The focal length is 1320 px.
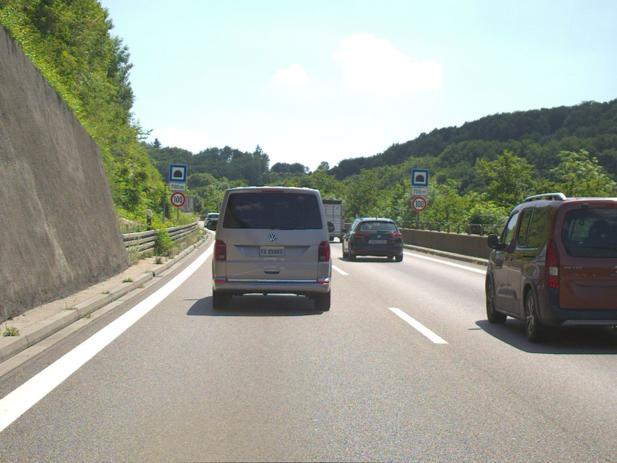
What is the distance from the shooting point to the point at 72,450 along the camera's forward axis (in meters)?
8.34

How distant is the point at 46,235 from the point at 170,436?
11591mm

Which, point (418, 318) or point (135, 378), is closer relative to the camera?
point (135, 378)

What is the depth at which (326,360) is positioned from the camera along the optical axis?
13603mm

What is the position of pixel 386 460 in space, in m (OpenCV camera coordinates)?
(0.49, 1.42, 8.26)

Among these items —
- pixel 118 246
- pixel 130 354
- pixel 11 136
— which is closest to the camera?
pixel 130 354

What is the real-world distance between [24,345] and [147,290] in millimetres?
11609

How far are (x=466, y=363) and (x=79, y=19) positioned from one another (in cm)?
6012

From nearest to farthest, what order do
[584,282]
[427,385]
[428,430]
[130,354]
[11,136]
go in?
[428,430], [427,385], [130,354], [584,282], [11,136]

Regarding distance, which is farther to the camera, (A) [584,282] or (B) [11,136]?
(B) [11,136]

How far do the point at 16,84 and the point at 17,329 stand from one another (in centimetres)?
703

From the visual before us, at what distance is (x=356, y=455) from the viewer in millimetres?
8266

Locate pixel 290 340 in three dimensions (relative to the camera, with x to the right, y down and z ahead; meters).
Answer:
(-0.21, 1.29, 15.84)

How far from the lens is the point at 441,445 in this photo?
8747mm

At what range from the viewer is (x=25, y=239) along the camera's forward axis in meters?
18.6

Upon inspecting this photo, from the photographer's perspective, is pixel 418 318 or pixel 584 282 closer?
pixel 584 282

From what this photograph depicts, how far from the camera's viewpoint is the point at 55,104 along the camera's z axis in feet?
80.0

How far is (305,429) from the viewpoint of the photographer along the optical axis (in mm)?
9327

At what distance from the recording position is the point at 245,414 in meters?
9.92

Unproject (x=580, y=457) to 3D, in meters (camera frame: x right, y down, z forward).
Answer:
(1.73, 1.43, 8.46)

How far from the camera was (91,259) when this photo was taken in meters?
24.1

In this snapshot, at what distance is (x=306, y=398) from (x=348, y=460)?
2751 mm

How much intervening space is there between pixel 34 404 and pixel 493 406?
3.64 metres
